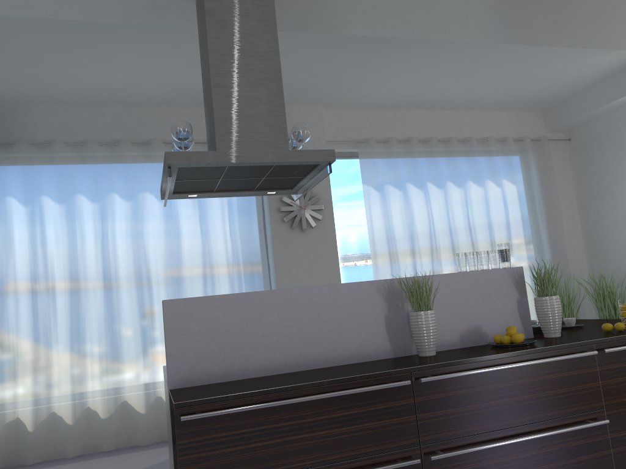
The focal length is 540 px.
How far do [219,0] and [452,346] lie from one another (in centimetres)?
245

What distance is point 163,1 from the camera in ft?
11.3

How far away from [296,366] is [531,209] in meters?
5.26

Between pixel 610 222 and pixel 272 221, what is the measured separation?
434cm

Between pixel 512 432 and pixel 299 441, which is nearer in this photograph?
pixel 299 441

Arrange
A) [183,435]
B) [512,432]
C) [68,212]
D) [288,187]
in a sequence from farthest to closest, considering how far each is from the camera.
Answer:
[68,212] > [288,187] > [512,432] > [183,435]

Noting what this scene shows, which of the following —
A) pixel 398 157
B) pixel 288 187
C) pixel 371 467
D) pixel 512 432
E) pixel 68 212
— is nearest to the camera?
pixel 371 467

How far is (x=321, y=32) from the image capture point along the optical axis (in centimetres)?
405

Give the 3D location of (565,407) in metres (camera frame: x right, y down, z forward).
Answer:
(1.30, 0.90, 2.81)

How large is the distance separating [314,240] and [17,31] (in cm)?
340

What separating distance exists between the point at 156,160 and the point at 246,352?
3477 mm

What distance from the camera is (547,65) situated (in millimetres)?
5879

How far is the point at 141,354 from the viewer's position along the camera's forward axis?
17.7 feet

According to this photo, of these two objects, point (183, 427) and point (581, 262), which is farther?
point (581, 262)

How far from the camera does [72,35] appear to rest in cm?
430

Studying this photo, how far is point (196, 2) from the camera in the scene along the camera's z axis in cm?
348

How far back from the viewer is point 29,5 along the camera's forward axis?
334cm

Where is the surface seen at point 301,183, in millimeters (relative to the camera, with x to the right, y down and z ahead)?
(-78, -352, 3735)

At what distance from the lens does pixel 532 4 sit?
3969 millimetres

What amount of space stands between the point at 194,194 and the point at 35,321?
259 cm

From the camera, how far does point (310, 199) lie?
240 inches

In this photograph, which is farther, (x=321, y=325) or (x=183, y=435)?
(x=321, y=325)

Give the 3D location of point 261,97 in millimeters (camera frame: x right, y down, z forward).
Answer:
(-300, -798, 3151)
